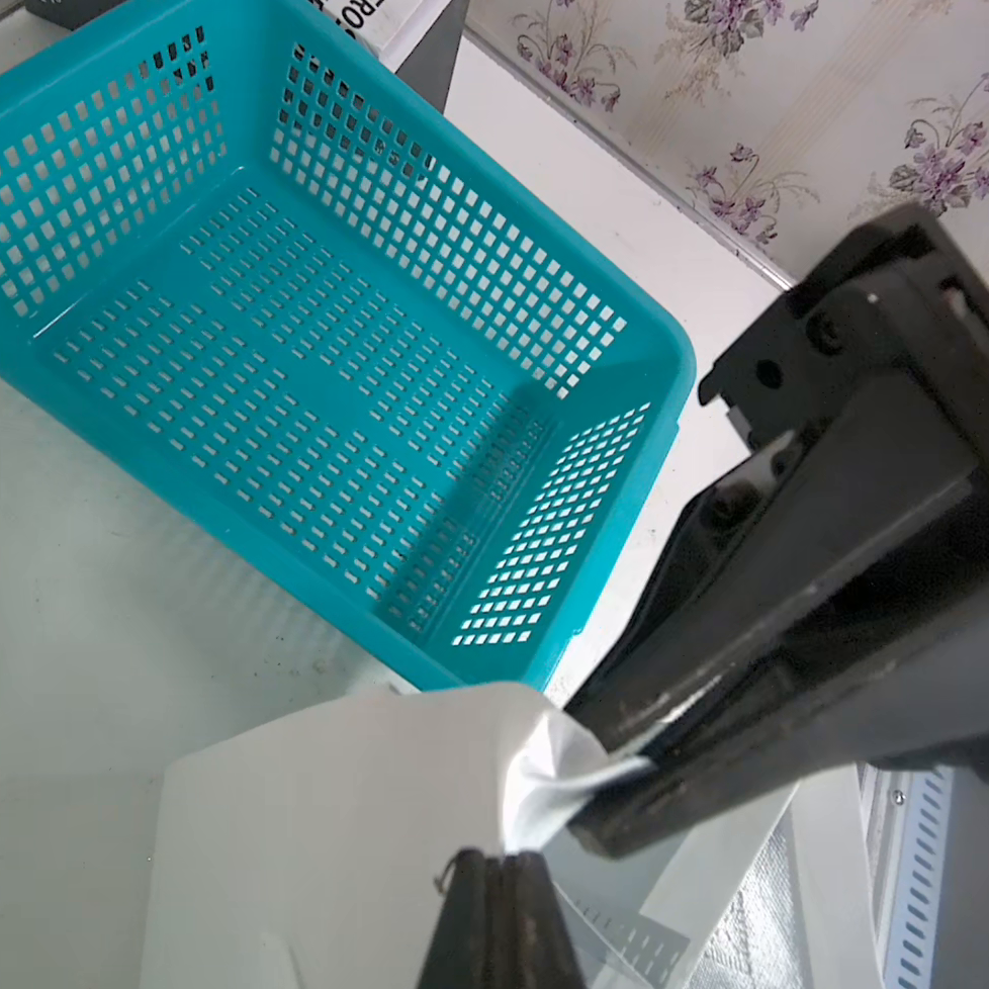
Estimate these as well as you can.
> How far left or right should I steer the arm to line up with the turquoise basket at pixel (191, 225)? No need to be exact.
left: 20 cm
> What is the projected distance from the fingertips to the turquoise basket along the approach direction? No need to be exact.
40 cm
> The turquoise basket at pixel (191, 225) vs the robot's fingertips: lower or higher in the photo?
higher
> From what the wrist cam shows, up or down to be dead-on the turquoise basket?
up
